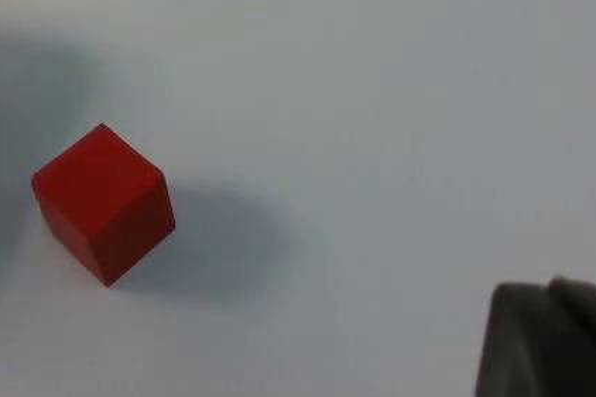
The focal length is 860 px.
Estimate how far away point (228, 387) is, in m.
0.40
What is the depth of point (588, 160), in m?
0.47
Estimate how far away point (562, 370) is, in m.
0.09
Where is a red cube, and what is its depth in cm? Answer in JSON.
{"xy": [100, 192], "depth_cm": 41.4}
